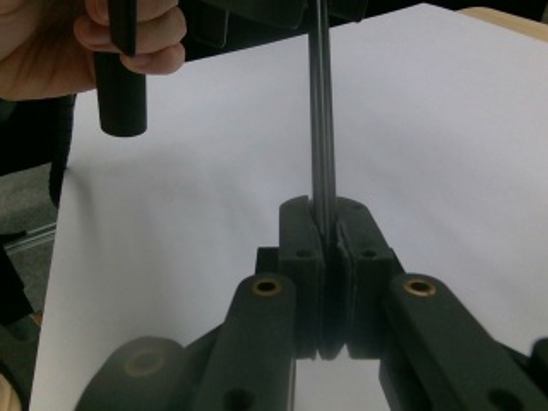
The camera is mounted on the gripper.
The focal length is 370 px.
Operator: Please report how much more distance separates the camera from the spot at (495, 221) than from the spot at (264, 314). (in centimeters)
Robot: 15.5 centimetres
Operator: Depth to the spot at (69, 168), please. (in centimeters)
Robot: 33.0 centimetres
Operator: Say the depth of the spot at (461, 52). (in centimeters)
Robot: 39.6 centimetres
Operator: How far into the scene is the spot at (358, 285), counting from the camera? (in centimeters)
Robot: 7.6 centimetres
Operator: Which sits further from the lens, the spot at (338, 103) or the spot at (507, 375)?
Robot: The spot at (338, 103)
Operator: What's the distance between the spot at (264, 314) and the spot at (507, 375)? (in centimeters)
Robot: 3.7 centimetres
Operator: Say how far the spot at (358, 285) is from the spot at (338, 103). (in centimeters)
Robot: 30.2 centimetres
